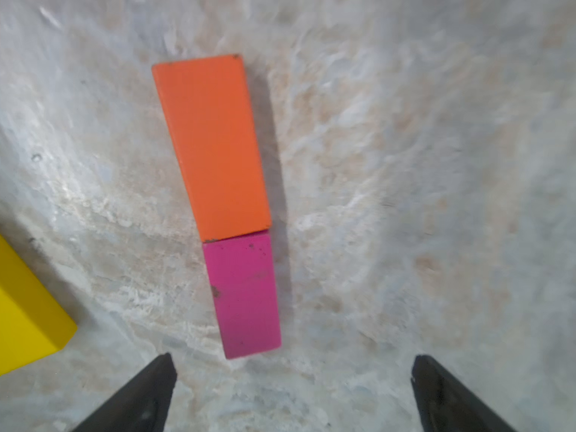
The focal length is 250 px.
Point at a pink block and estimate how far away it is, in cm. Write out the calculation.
Pixel: (240, 264)
Opposite edges: (214, 301), (275, 289)
Size in the image = √((275 - 214)² + (301 - 289)²) = 62 px
True size ≈ 2.9 cm
Distance from the camera = focal length · true size / size in the image = 250 · 2.9 / 62 = 11.7 cm
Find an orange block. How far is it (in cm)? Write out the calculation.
Pixel: (202, 87)
Opposite edges: (176, 154), (256, 139)
Size in the image = √((256 - 176)² + (154 - 139)²) = 81 px
True size ≈ 3.0 cm
Distance from the camera = focal length · true size / size in the image = 250 · 3.0 / 81 = 9.3 cm
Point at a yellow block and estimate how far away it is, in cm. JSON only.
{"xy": [11, 325], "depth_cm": 10.0}
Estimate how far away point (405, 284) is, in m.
0.163
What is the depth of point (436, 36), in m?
0.117
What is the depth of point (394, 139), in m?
0.128
